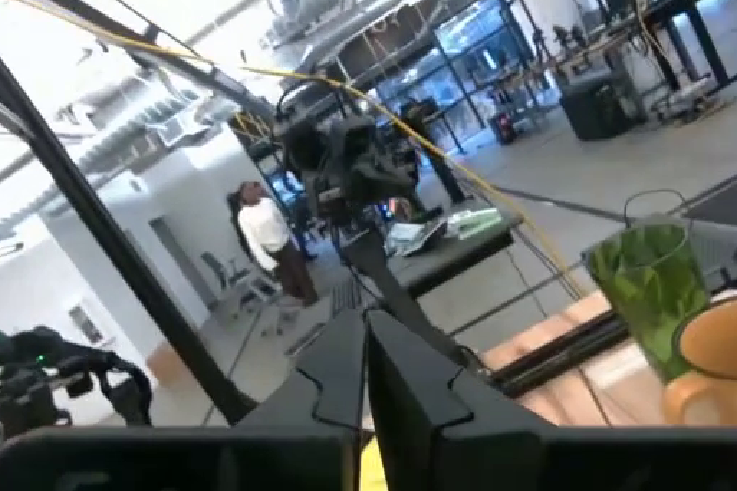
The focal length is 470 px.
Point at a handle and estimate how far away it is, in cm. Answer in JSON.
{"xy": [688, 388], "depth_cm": 37.1}
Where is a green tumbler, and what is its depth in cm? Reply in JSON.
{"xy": [642, 267], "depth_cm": 42.8}
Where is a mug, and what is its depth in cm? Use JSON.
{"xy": [733, 339], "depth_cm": 39.4}
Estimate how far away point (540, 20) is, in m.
4.913
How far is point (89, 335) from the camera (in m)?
5.175
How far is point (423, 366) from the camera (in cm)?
7.7
